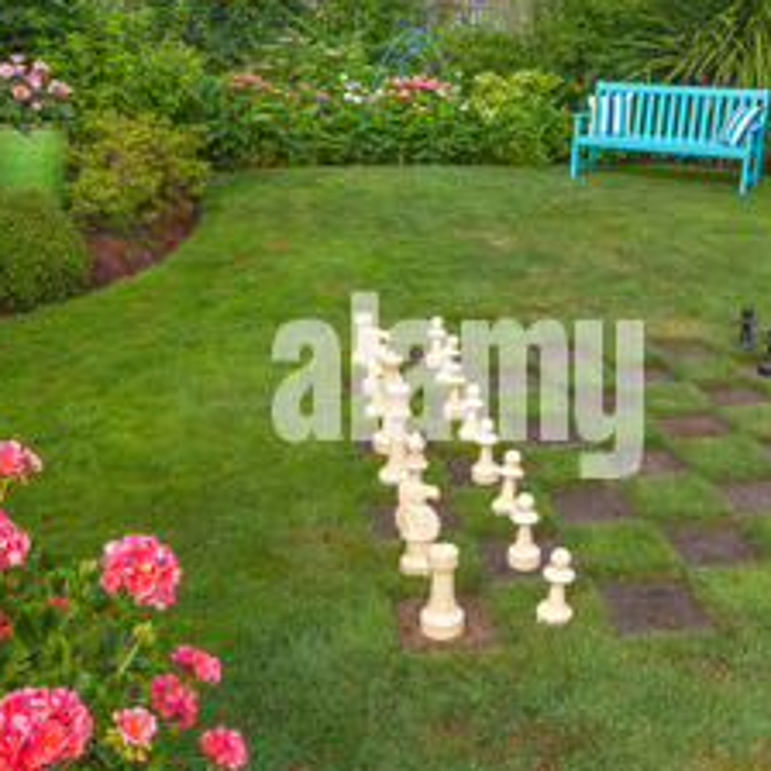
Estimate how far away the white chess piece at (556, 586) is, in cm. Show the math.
Opposite edges: (559, 546), (553, 625)
Physical size ≈ 27.2 cm
Size in pixels = √((559 - 553)² + (625 - 546)²) = 79 px
Focal length ≈ 960 px
Distance = focal length × physical size / size in pixels = 960 × 27.2 / 79 = 330.5 cm
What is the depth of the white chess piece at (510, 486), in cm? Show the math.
Opposite edges: (517, 449), (500, 515)
Physical size ≈ 27.3 cm
Size in pixels = √((517 - 500)² + (515 - 449)²) = 68 px
Distance = focal length × physical size / size in pixels = 960 × 27.3 / 68 = 385.4 cm
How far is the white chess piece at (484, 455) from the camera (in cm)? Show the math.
Opposite edges: (485, 417), (485, 485)
Physical size ≈ 30.0 cm
Size in pixels = 485 - 417 = 68 px
Distance = focal length × physical size / size in pixels = 960 × 30.0 / 68 = 423.5 cm
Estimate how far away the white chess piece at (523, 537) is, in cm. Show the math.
Opposite edges: (524, 492), (523, 573)
Physical size ≈ 30.2 cm
Size in pixels = √((524 - 523)² + (573 - 492)²) = 81 px
Distance = focal length × physical size / size in pixels = 960 × 30.2 / 81 = 357.9 cm
